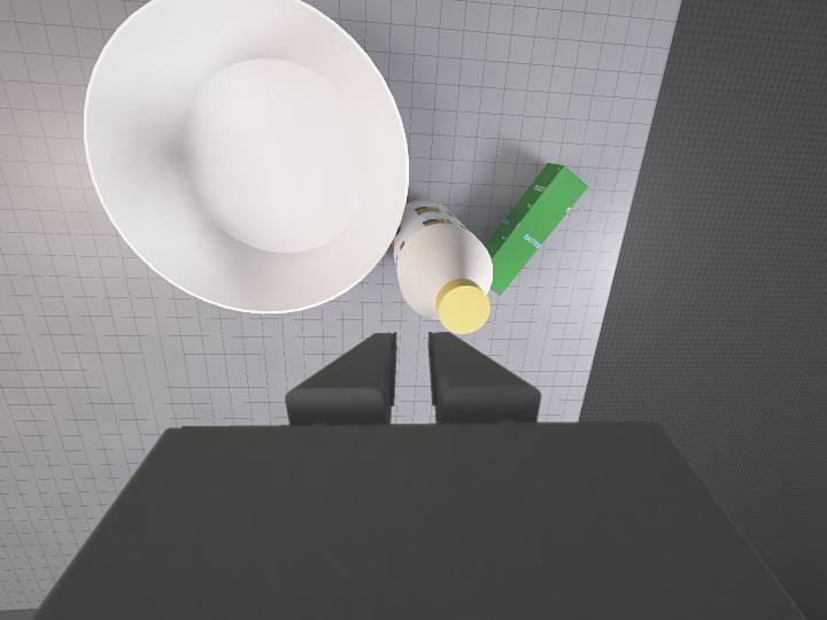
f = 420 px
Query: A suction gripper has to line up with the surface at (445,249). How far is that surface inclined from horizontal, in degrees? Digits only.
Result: 63
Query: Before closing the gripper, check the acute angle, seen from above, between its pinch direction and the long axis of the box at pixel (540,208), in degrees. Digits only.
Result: 54
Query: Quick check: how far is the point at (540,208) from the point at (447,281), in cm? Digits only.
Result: 19
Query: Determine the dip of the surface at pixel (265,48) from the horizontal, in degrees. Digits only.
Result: 72
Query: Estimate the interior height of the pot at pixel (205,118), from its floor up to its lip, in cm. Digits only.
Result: 9
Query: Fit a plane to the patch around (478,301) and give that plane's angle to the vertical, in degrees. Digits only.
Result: 90
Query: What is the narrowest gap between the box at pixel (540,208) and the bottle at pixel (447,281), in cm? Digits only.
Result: 3
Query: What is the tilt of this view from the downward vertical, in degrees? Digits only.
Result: 23
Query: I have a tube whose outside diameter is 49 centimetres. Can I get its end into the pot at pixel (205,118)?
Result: no
